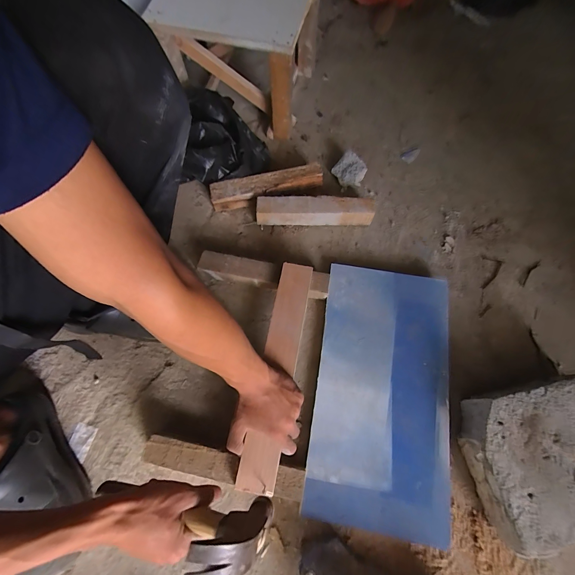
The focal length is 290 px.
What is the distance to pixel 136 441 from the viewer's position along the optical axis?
18.88 inches

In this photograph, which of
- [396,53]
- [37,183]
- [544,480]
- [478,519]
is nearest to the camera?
[37,183]

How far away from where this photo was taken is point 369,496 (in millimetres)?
434

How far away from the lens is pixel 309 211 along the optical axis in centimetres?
57.8

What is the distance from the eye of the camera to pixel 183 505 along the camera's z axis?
0.312 metres

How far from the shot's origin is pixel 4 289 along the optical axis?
28.9cm

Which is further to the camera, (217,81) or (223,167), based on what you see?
(217,81)

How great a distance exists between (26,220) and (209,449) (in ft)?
1.317

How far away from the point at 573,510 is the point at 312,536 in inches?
14.28

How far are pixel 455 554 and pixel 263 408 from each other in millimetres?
365

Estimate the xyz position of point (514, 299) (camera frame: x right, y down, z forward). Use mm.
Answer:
(456, 24, 573)

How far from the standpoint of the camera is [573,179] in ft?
2.183

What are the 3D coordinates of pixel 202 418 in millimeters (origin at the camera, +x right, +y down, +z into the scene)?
(-148, 229, 499)

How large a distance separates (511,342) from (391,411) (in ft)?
0.913

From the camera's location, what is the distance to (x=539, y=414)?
432 millimetres

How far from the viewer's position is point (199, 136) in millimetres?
551

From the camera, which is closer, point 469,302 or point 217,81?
point 469,302

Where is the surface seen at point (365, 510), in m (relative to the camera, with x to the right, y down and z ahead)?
(0.116, 0.334, 0.428)

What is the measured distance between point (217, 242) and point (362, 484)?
50.5 cm

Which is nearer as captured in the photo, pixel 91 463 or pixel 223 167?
pixel 91 463

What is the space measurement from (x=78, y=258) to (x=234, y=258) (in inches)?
14.42

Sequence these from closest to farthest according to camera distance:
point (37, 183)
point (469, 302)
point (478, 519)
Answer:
point (37, 183) → point (478, 519) → point (469, 302)

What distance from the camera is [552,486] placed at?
15.74 inches
